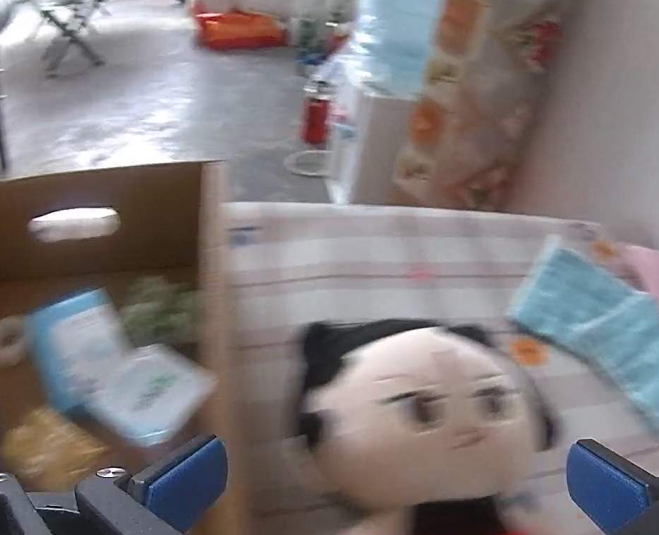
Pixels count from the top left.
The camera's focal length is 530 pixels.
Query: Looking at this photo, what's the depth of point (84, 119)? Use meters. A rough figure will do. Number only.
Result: 1.57
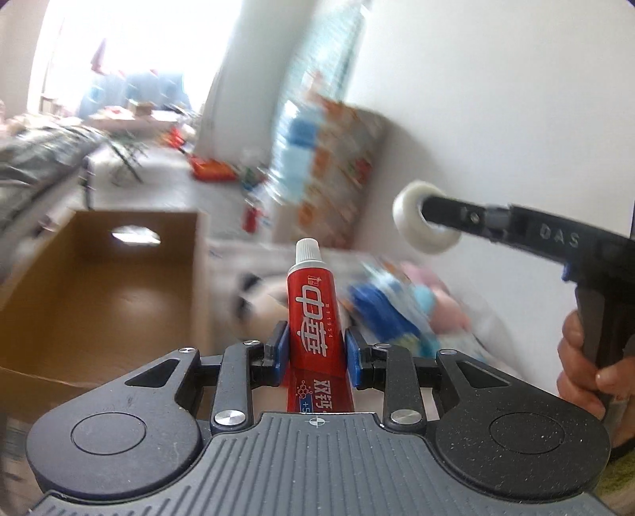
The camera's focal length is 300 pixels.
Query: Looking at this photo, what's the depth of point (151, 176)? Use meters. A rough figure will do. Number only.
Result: 2.04
